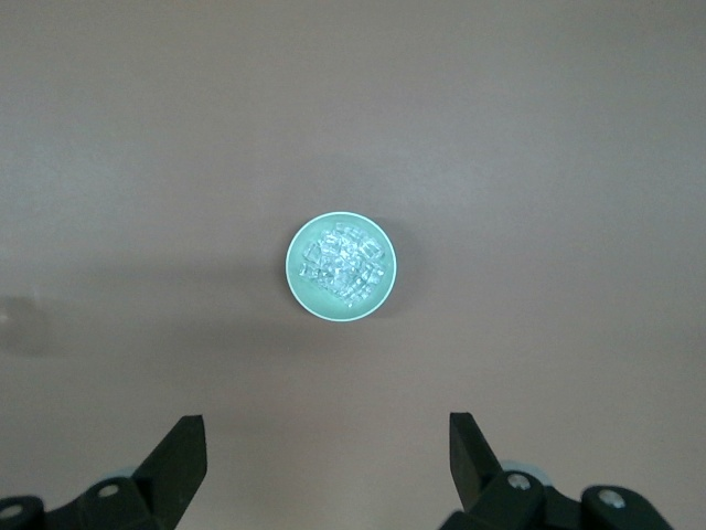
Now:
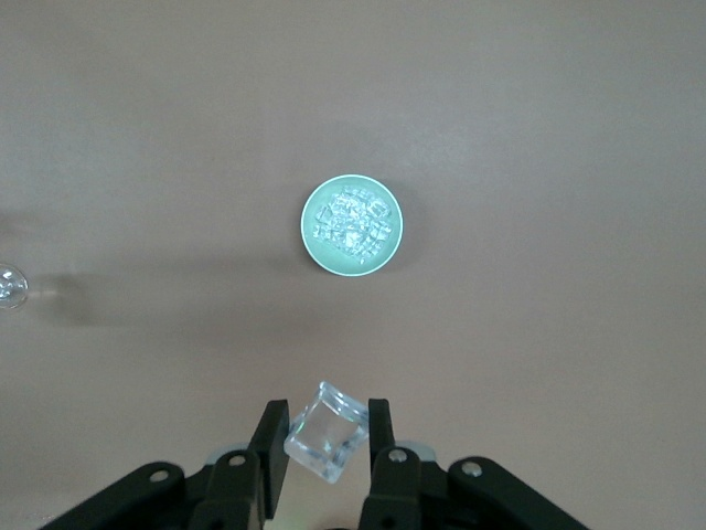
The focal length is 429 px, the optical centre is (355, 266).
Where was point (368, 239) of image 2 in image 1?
[359, 281]
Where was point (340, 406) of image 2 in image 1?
moved
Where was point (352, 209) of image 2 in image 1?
[343, 248]
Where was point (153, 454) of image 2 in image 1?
hidden
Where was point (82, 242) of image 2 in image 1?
[48, 264]
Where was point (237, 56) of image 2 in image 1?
[231, 79]
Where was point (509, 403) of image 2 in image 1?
hidden
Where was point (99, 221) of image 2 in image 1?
[69, 243]
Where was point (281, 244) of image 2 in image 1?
[265, 280]
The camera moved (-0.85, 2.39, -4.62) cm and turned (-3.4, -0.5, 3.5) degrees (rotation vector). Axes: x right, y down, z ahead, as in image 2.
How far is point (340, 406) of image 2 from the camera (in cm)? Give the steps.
In image 1: it moved, so can't triangulate
Estimated depth: about 17.1 cm
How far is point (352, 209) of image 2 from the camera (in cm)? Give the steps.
In image 1: (343, 248)
Lens distortion: small
Corrected for the turn = (343, 248) rotated by (3.4, 0.5, -3.5) degrees = (345, 223)
Shift in y = 223 - 209 = 14 px
Pixels from centre = 223 - 266 = -43 px
Depth = (focal length * move down - pixels from centre * move ahead) / shift = (429 * 2.39 - (-43) * (-4.62)) / 14 = (1025.31 - 198.66) / 14 = 826.65 / 14 = 59.0 cm
